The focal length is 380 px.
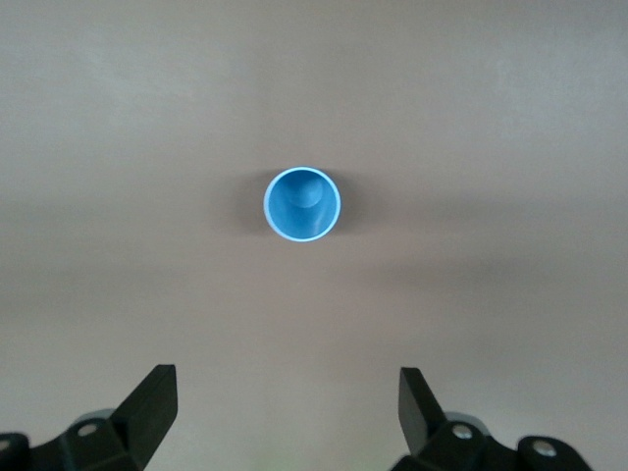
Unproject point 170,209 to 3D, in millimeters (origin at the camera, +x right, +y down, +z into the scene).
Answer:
(-192, -36, 498)

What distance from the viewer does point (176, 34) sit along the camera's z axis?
44.0 centimetres

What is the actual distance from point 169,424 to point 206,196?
0.384 m

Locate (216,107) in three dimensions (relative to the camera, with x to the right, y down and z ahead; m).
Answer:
(-0.123, -0.159, 0.463)

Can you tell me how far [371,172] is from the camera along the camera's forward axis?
0.487m

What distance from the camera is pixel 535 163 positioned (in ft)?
1.590

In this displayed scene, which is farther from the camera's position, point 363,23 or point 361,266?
point 361,266

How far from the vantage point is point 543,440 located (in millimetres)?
97

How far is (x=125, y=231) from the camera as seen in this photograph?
0.505 meters

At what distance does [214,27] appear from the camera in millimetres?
439

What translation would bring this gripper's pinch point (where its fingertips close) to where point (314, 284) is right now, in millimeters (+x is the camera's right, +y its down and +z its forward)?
(8, 6, 365)

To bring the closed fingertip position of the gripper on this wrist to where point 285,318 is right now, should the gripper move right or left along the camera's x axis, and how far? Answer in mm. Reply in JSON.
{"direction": "left", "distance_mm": 34}

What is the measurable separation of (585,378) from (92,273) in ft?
2.429

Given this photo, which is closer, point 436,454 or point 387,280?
point 436,454

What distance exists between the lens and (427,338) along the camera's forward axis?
0.553m

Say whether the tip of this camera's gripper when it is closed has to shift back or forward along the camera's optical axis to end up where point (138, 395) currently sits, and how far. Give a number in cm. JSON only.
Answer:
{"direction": "back", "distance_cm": 4.0}

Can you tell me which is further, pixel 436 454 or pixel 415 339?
pixel 415 339

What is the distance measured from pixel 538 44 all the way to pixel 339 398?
0.546 meters

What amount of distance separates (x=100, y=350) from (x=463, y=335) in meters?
0.533

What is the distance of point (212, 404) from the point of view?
582mm

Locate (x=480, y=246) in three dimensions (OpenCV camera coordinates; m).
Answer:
(0.223, 0.013, 0.515)

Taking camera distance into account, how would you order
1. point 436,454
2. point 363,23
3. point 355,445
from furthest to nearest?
point 355,445
point 363,23
point 436,454

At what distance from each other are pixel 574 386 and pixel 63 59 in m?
0.835

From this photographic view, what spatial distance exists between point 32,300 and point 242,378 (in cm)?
31.7

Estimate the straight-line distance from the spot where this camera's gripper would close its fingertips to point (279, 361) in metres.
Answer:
0.420

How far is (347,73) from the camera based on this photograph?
1.489 feet

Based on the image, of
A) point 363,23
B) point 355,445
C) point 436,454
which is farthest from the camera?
point 355,445
